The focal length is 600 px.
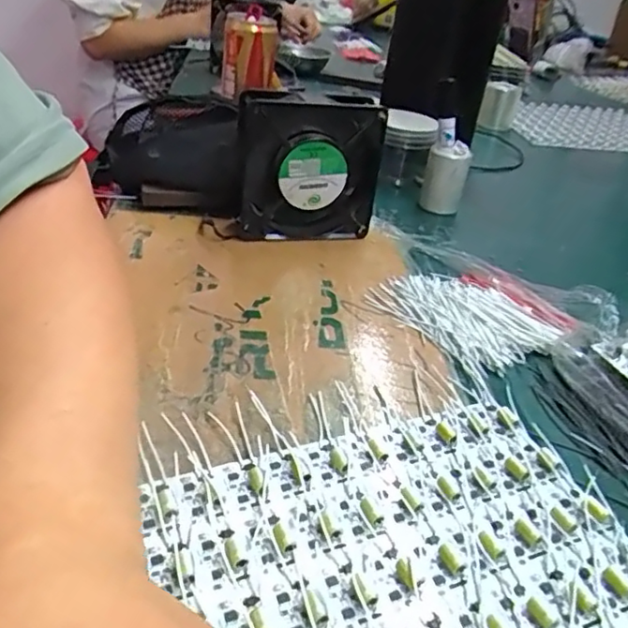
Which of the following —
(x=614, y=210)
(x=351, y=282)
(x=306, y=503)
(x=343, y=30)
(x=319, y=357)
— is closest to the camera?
(x=306, y=503)

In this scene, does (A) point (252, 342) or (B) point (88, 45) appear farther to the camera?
(B) point (88, 45)

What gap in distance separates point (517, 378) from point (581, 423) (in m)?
0.052

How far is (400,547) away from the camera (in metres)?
0.278

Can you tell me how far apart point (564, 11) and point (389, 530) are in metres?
1.845

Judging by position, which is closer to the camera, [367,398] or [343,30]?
[367,398]

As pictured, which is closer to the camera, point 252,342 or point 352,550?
point 352,550

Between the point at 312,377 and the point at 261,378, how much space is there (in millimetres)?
33

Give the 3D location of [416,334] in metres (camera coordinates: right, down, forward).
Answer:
(0.074, 0.014, 0.429)

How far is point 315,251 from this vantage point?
0.528 meters

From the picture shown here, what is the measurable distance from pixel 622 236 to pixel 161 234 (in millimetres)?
668

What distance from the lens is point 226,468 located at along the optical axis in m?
0.309

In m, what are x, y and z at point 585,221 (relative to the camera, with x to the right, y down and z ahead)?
(0.407, -0.138, 0.895)

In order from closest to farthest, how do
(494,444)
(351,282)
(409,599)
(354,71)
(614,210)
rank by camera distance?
(409,599) < (494,444) < (351,282) < (614,210) < (354,71)

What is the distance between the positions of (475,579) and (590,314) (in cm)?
24.1

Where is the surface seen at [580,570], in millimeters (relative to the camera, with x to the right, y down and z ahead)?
(124, 120, 278)

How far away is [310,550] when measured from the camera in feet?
0.891

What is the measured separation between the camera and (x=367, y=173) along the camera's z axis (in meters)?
0.622

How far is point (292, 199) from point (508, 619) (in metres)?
0.362

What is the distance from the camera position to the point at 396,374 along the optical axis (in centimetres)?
38.8

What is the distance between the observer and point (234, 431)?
333 millimetres

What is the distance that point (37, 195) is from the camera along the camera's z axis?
0.273 metres

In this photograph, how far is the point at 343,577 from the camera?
26.3 centimetres
